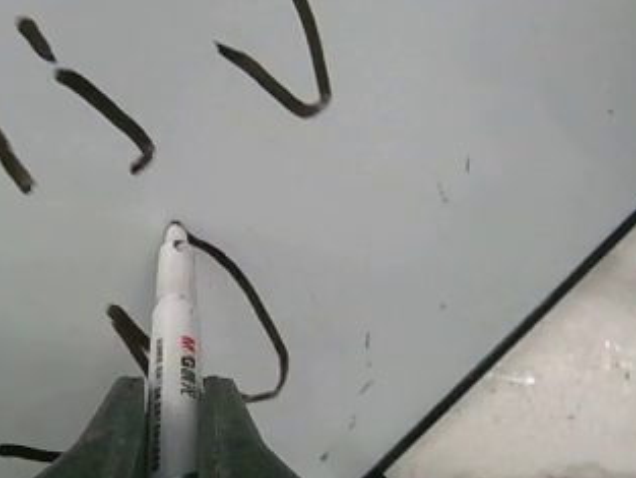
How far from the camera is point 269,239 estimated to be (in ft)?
0.661

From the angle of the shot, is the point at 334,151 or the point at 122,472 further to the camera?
the point at 334,151

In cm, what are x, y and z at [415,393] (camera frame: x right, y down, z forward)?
(3.1, 5.0, 26.2)

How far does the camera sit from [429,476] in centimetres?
28.6

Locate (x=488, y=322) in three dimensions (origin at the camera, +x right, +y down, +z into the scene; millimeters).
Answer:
(55, 27, 267)

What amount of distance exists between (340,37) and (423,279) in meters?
0.082

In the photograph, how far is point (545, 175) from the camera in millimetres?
250

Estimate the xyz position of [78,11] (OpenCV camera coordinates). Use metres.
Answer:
(-0.046, -0.044, 0.153)

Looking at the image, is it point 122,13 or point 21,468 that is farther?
point 21,468

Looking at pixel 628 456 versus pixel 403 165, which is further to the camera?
pixel 628 456

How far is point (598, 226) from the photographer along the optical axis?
0.276 metres

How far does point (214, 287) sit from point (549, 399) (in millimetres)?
148

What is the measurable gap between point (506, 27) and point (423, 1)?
1.17 inches

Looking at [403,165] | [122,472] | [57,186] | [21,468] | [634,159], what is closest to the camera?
[122,472]

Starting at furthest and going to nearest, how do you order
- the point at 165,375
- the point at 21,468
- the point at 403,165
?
1. the point at 403,165
2. the point at 21,468
3. the point at 165,375

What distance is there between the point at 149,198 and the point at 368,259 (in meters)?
0.071

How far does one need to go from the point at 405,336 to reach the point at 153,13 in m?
0.129

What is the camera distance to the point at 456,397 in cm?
27.7

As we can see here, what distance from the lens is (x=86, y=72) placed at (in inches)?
6.23

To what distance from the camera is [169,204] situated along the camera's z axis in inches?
7.14

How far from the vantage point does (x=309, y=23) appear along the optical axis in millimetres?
183

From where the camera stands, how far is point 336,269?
0.719 feet
